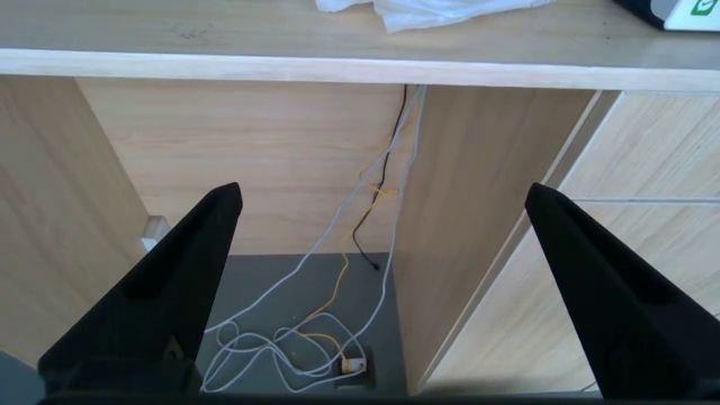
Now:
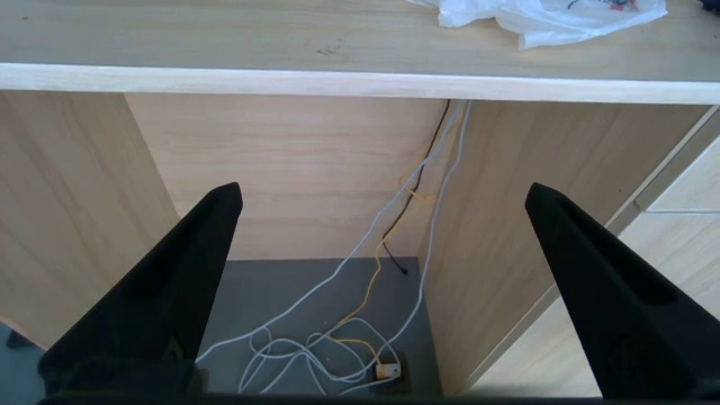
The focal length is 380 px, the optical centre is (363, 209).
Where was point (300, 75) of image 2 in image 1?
[140, 56]
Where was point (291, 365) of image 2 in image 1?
[257, 359]
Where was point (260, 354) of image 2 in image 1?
[226, 348]
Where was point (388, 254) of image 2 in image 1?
[359, 250]
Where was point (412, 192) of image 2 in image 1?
[375, 187]
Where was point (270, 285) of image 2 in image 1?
[240, 279]
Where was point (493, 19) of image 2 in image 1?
[371, 4]
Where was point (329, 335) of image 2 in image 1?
[296, 330]
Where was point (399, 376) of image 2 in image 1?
[365, 370]
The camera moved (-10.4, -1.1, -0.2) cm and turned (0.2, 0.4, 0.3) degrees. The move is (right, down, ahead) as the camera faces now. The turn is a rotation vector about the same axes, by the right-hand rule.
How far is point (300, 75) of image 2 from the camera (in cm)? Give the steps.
Match in image 1: (140, 56)
Lens distortion: small
Corrected for the turn = (140, 56) rotated by (-0.2, -0.4, -0.3) degrees = (136, 58)
Parallax in x = 136 − 300 = -164 px
Pixels from centre = 136 − 363 = -227 px
Depth = (focal length × move right − pixels from centre × move ahead) / parallax = (380 × (-10.4) − (-227) × (-0.2)) / (-164) = (-3952 − 45.4) / (-164) = -3997.4 / (-164) = 24.4 cm
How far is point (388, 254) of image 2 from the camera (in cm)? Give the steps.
Match in image 1: (359, 250)
Lens distortion: small
Corrected for the turn = (359, 250) rotated by (-0.2, -0.4, -0.3) degrees = (357, 251)
Parallax in x = 357 − 388 = -31 px
Pixels from centre = 357 − 363 = -6 px
Depth = (focal length × move right − pixels from centre × move ahead) / parallax = (380 × (-10.4) − (-6) × (-0.2)) / (-31) = (-3952 − 1.2) / (-31) = -3953.2 / (-31) = 127.5 cm
